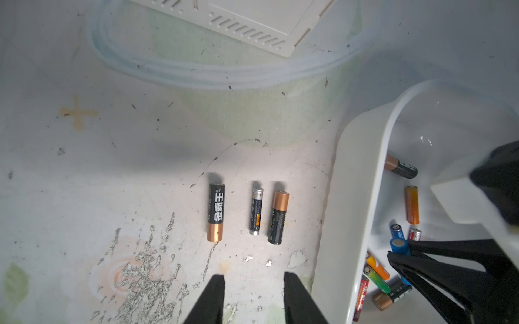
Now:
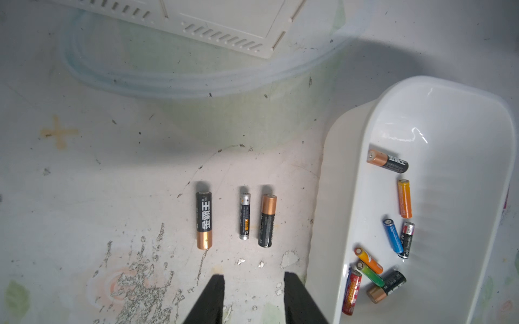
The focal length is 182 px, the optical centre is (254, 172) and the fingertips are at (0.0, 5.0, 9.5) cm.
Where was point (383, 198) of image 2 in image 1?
[392, 202]
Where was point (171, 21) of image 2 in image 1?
[200, 11]
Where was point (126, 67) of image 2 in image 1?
[151, 54]
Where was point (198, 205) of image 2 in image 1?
[211, 196]
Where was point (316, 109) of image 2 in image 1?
[330, 110]
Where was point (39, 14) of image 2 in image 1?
out of view
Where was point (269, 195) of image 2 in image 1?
[281, 191]
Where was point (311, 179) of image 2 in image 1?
[323, 179]
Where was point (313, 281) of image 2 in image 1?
[322, 284]
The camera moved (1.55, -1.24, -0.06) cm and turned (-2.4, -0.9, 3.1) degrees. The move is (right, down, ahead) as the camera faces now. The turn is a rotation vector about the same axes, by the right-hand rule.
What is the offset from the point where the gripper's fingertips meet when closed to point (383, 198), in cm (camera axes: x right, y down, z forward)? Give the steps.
Same point in image 1: (392, 202)
Lens distortion: small
Without the rotation = (392, 202) rotated by (2.4, 0.9, -3.1) degrees = (397, 187)
Parallax in x = 397 − 383 = 14 px
Pixels from centre = 397 − 254 = 143 px
Depth = (focal length × move right − pixels from centre × move ahead) ÷ parallax = (182 × 1.55 − 143 × (-0.06)) ÷ 14 = (282.1 − (-8.58)) ÷ 14 = 290.68 ÷ 14 = 20.8 cm
Right of the camera ≈ 14.9 cm
Down from the camera ≈ 2.7 cm
Offset = (right, down, depth) − fingertips = (14.9, 2.7, 20.8) − (0.0, 5.0, 9.5) = (14.9, -2.3, 11.3) cm
Is that point where the fingertips would close? no
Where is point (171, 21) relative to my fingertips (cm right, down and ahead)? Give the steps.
Same point in image 1: (200, 11)
Lens distortion: small
Without the rotation = (200, 11) rotated by (2.4, 0.9, -3.1) degrees = (192, 1)
Parallax in x = 192 − 171 = 21 px
Pixels from centre = 192 − 254 = -62 px
Depth = (focal length × move right − pixels from centre × move ahead) ÷ parallax = (182 × 1.55 − (-62) × (-0.06)) ÷ 21 = (282.1 − 3.72) ÷ 21 = 278.38 ÷ 21 = 13.3 cm
Right of the camera ≈ -6.0 cm
Down from the camera ≈ -10.4 cm
Offset = (right, down, depth) − fingertips = (-6.0, -10.4, 13.3) − (0.0, 5.0, 9.5) = (-6.0, -15.4, 3.8) cm
Is that point where the fingertips would close? no
